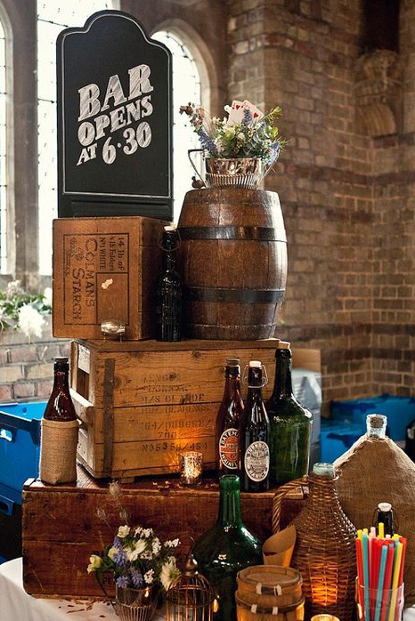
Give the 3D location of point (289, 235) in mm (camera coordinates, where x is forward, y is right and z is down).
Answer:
(5210, 574, -524)

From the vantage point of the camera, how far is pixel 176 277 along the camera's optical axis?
6.22ft

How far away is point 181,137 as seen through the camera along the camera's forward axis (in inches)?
199

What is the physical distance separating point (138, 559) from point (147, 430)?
1.11ft

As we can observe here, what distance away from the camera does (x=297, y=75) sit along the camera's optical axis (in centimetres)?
516

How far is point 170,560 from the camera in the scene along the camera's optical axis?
5.00 feet

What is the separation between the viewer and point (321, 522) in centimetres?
145

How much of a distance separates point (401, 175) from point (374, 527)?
4.58 m

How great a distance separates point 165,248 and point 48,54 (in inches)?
116

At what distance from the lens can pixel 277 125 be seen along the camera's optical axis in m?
5.10

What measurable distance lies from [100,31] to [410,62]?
4123 millimetres

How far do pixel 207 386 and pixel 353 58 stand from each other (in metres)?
4.42

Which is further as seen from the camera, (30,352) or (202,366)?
(30,352)

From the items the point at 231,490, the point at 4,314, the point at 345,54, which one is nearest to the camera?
the point at 231,490

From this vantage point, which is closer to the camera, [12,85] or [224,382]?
[224,382]

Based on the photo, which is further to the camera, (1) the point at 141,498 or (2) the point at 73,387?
(2) the point at 73,387

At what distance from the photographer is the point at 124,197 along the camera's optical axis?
2057 mm

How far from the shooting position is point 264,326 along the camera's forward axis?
6.36 ft

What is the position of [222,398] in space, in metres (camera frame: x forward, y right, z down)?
(1.84, 0.04, 0.22)

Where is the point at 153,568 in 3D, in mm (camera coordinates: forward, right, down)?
(1518, -111, 530)

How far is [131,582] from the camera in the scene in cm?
150

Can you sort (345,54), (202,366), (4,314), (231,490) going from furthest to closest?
(345,54), (4,314), (202,366), (231,490)

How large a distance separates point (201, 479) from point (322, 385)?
383cm
